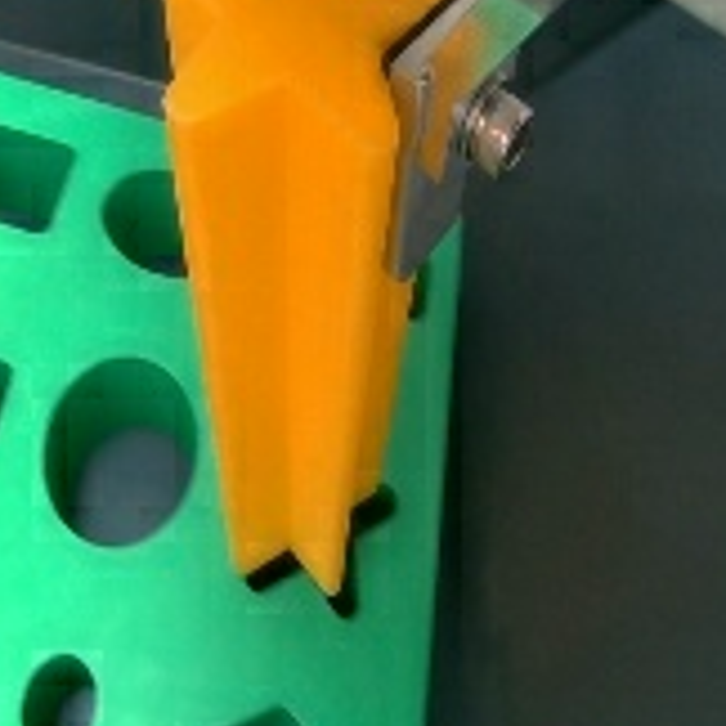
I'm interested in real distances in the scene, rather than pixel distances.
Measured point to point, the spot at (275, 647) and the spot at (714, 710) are 5.0 inches apart.
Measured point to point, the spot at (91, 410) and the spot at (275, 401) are 5.1 inches apart.
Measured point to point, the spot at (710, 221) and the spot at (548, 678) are 5.3 inches apart.
